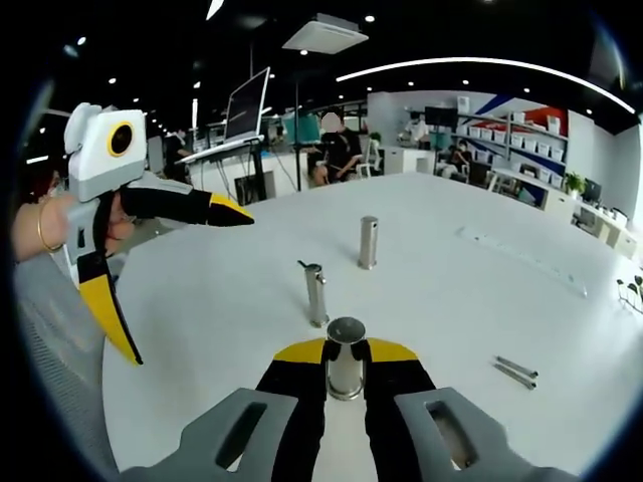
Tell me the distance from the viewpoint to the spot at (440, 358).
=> 145 mm.
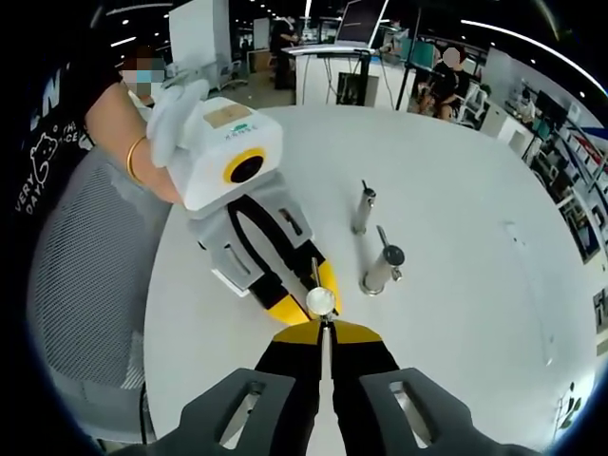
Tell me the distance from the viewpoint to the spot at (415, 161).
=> 338 mm.
